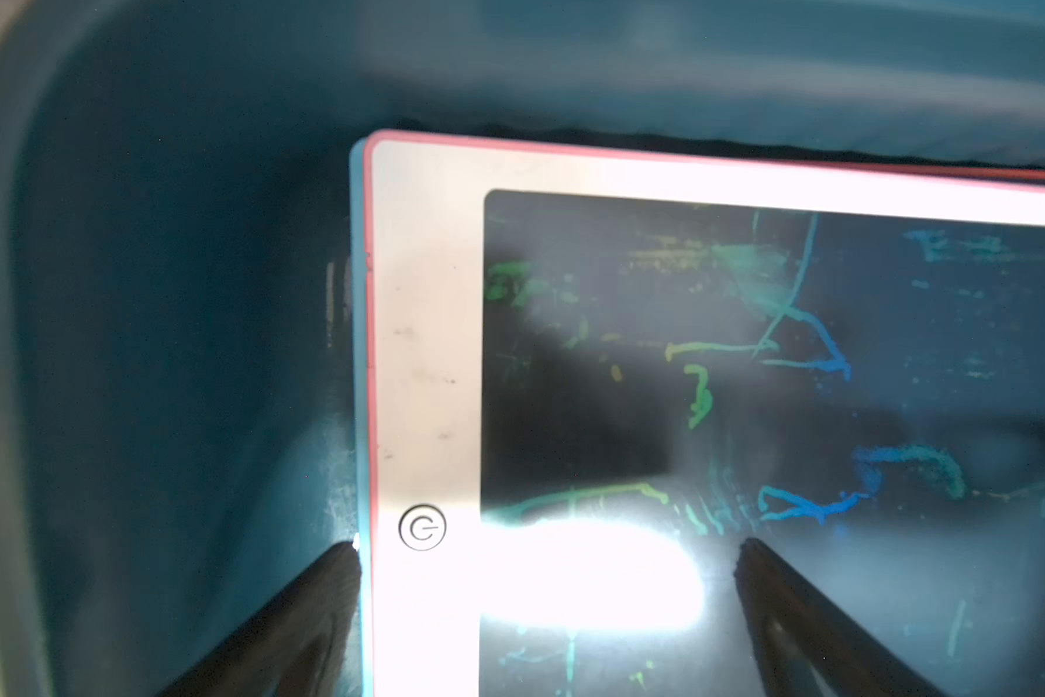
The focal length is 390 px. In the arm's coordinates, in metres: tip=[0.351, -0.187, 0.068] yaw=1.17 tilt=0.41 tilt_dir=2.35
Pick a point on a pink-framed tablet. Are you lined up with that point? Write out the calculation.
Pink-framed tablet: pixel (676, 356)
Going straight down, the gripper lands at: (540, 527)
Gap right in the picture ≈ 0.038 m
Gap up in the picture ≈ 0.044 m
Picture right, in the arm's axes = (cos(yaw), sin(yaw)) = (cos(1.17), sin(1.17)) = (0.390, 0.921)
Picture up, in the arm's axes = (-sin(yaw), cos(yaw)) = (-0.921, 0.390)
Move = gap right * picture right + gap up * picture up = 0.038 * (0.390, 0.921) + 0.044 * (-0.921, 0.390) = (-0.026, 0.052) m
Goal = tip + move = (0.351, -0.187) + (-0.026, 0.052) = (0.325, -0.135) m
Distance to move = sqrt((-0.026)^2 + 0.052^2) = 0.058 m
Lined up (within 0.02 m)? 0.058 >= 0.02, so no
